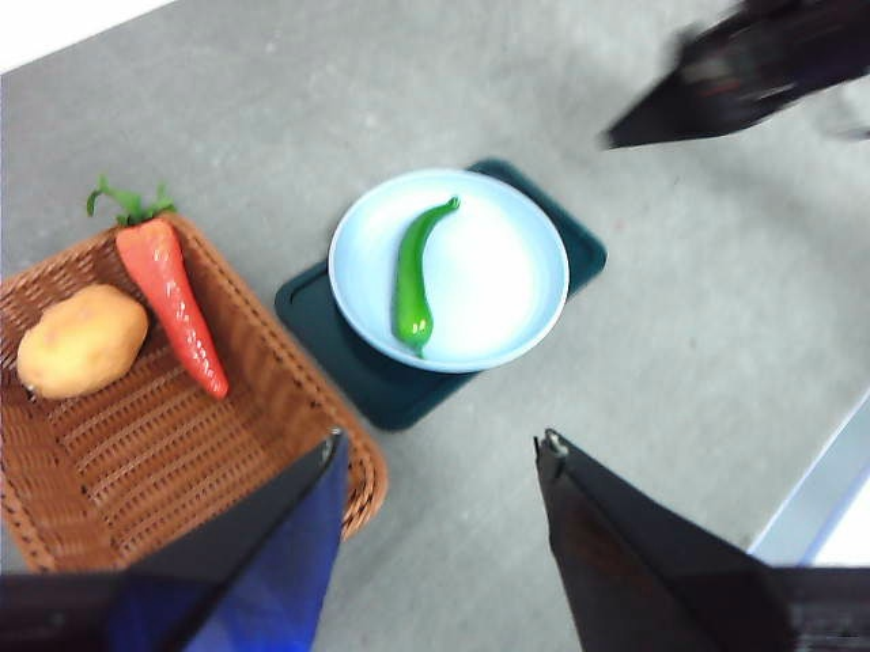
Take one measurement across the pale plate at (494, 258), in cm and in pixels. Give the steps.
Physical span ~ 20.5 cm
Edge pixels: (329, 270), (567, 270)
Span in pixels = 567 - 329 = 238 px
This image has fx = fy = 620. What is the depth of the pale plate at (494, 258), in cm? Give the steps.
Depth = focal length * physical span / span in pixels = 620 * 20.5 / 238 = 53.4 cm
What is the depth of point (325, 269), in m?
0.537
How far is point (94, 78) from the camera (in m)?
0.626
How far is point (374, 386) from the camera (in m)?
0.486
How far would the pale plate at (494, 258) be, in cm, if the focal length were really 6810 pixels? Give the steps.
Depth = focal length * physical span / span in pixels = 6810 * 20.5 / 238 = 586.6 cm
